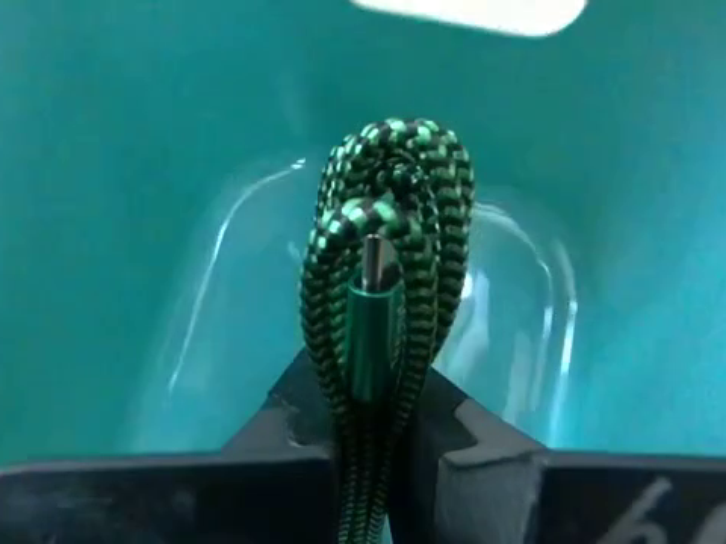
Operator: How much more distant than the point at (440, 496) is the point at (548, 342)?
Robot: The point at (548, 342) is 13 cm farther back.
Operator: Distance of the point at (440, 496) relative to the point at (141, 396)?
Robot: Just about 15 cm.
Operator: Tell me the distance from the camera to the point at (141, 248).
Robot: Roughly 16 cm from the viewpoint.
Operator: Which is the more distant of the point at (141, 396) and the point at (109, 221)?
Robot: It's the point at (141, 396).
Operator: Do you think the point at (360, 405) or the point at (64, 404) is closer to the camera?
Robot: The point at (360, 405), by the look of it.
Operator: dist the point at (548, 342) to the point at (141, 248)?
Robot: I get 15 cm.
